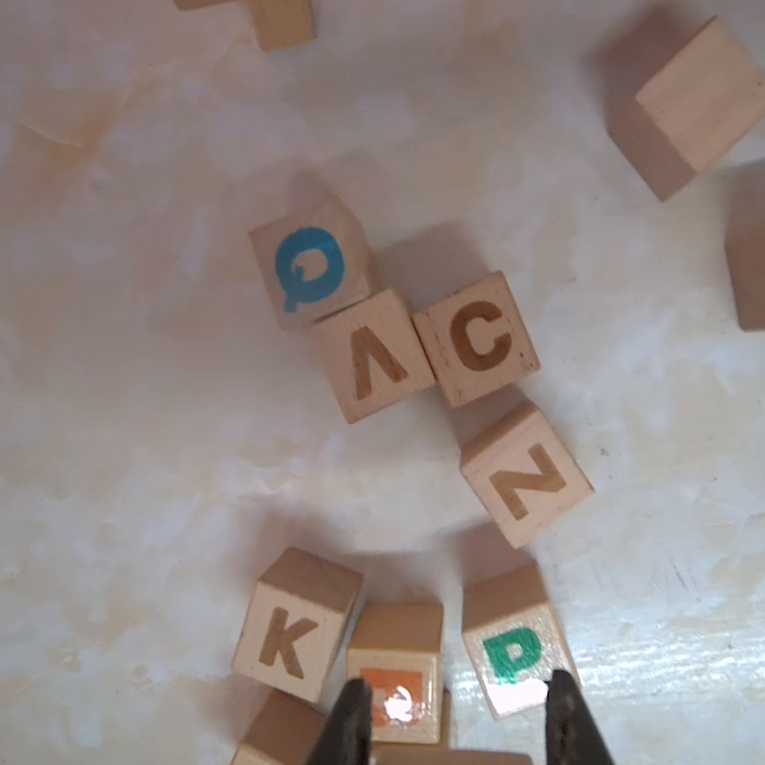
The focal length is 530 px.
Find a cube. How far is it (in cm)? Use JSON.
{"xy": [305, 593], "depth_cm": 16.8}
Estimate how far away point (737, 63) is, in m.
0.15
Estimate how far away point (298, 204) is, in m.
0.19
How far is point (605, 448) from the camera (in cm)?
18.5
